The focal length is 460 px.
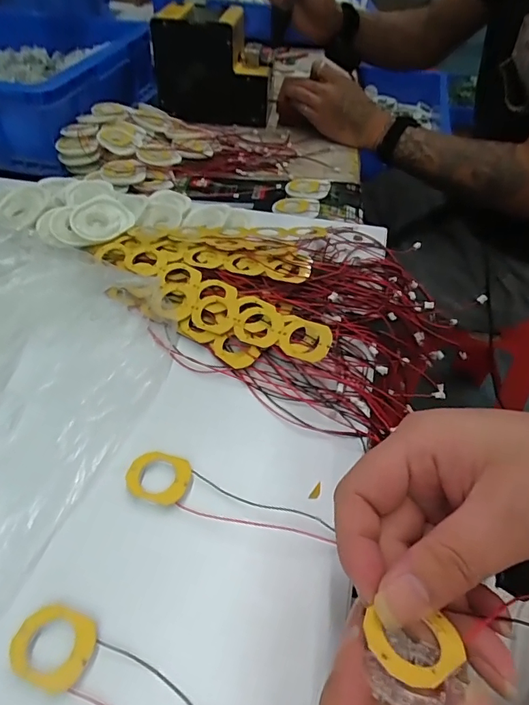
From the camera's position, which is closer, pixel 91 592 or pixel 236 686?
pixel 236 686

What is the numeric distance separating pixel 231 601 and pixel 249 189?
0.520m

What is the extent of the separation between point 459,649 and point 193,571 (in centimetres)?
13.6

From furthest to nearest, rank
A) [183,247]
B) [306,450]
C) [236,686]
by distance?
[183,247] → [306,450] → [236,686]

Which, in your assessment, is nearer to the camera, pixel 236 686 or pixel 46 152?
pixel 236 686

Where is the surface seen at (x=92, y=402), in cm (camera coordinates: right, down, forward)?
(-12.4, 3.6, 32.9)

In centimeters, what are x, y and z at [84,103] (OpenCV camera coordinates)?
(-27.4, -37.8, 69.2)

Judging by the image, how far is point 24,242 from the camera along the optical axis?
0.422 metres

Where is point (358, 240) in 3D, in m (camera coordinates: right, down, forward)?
(0.099, -0.117, 0.476)

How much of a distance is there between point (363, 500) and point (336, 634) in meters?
0.083

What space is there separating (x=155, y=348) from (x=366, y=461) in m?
0.214

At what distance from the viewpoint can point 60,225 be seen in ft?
1.430

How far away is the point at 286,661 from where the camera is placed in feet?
0.728

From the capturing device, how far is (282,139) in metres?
0.728

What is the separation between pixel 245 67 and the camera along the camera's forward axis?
0.730 m

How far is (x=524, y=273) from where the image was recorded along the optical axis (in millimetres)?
736

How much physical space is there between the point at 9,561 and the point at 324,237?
0.376m

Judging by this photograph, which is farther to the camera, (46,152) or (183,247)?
(46,152)

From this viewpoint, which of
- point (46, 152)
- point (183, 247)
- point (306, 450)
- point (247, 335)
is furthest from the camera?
point (46, 152)

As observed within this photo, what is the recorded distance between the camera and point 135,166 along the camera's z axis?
60.4 centimetres

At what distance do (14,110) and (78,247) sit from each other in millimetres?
304

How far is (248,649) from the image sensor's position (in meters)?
0.226

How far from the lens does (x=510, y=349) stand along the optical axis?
2.856ft
